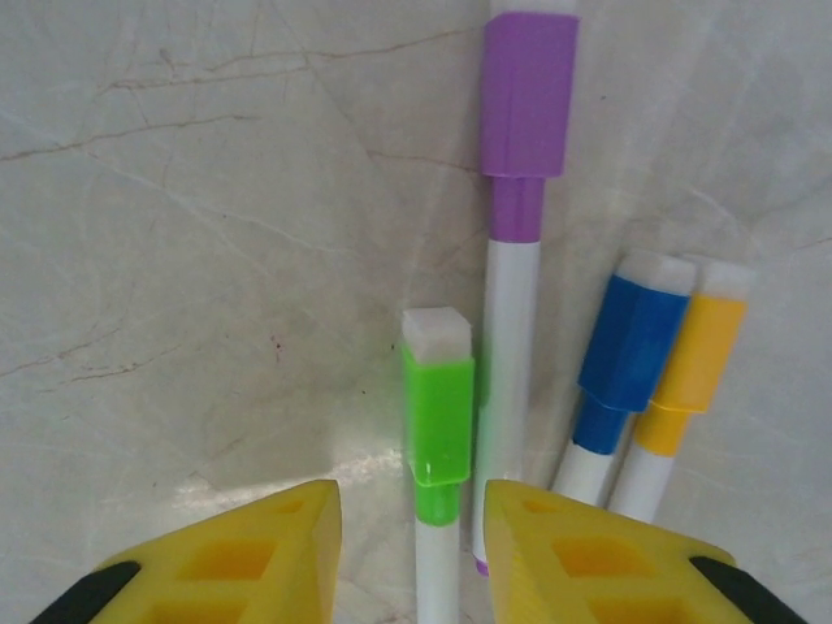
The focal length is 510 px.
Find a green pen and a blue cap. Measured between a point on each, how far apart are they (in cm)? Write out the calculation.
Green pen: at (437, 585), depth ≈ 10.8 cm
Blue cap: at (633, 346), depth ≈ 9.5 cm
Offset across the image ≈ 6.3 cm
Depth offset = 10.8 - 9.5 = 1.3 cm
Straight-line distance = sqrt(offset across the image^2 + depth offset^2) = sqrt(6.3^2 + 1.3^2) = 6.4 cm
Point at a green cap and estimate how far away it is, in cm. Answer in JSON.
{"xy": [437, 421], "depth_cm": 9.0}
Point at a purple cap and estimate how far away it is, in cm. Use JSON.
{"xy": [527, 92], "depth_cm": 7.8}
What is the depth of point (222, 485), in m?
0.10
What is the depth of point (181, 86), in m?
0.08
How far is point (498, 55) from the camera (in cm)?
7.9
